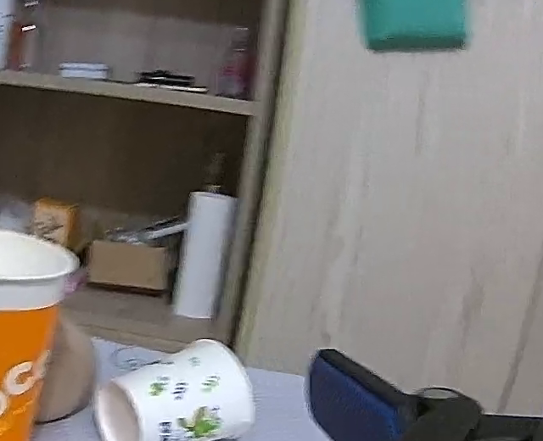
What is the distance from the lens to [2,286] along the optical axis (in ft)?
0.835

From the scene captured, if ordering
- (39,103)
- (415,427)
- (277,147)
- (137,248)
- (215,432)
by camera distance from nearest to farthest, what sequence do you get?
(415,427) → (215,432) → (277,147) → (137,248) → (39,103)

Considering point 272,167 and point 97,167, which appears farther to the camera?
point 97,167

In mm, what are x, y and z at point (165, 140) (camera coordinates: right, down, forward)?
(-179, -136, 1060)

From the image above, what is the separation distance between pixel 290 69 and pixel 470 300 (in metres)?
0.370

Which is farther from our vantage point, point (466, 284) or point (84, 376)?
point (466, 284)

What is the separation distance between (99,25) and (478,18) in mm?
629

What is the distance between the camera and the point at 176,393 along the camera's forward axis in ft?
1.205

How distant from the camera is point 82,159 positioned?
105.5 cm

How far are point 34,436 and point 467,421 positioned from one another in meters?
0.343

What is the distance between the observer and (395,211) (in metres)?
0.768

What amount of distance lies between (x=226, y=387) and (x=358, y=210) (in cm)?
41.5

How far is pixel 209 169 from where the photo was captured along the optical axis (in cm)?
107.2

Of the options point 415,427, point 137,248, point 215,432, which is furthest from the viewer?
point 137,248

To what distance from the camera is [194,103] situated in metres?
0.795

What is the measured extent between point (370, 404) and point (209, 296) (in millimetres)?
795

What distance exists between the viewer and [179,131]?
105.9 centimetres

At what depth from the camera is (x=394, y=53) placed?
2.417 ft

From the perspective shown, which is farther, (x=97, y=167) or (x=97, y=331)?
(x=97, y=167)

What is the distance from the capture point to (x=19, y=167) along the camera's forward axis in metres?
1.044

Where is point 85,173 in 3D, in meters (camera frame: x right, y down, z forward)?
(-0.320, -0.082, 1.059)

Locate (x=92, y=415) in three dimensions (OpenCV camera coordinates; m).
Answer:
(-0.118, 0.134, 0.404)

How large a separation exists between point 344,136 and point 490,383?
1.291 ft
